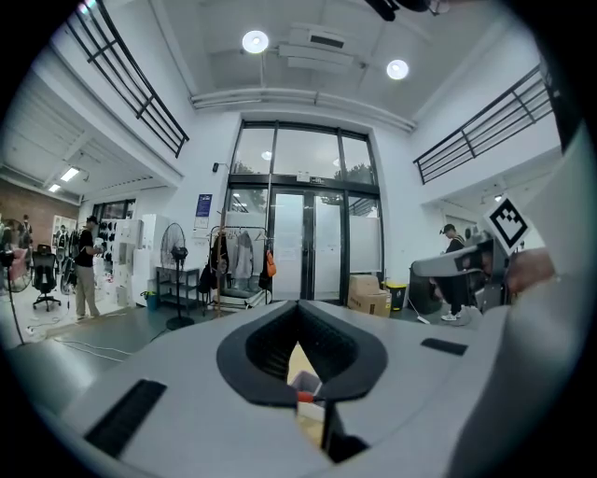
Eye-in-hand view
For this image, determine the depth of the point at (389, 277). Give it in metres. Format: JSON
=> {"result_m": 2.64}
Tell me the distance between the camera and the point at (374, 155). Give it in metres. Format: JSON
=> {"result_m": 3.21}
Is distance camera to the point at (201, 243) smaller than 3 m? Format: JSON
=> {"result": true}
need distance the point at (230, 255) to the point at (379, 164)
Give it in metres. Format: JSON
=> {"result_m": 3.99}
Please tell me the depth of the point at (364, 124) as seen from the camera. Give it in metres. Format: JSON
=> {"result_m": 3.10}
